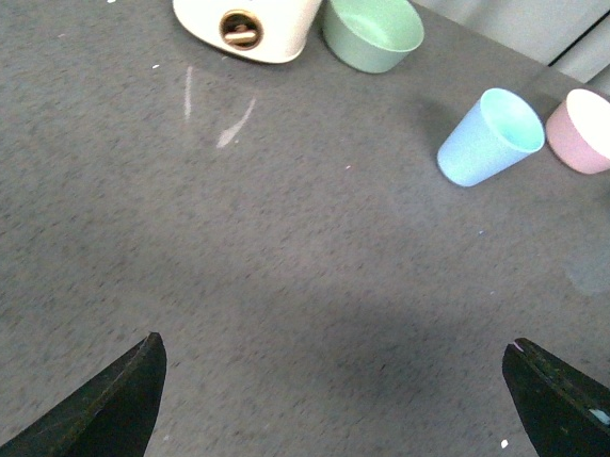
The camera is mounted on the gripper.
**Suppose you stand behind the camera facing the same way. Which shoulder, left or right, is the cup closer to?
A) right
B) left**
A

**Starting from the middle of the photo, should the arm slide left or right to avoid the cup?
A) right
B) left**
B

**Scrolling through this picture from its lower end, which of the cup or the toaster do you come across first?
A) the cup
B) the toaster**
A

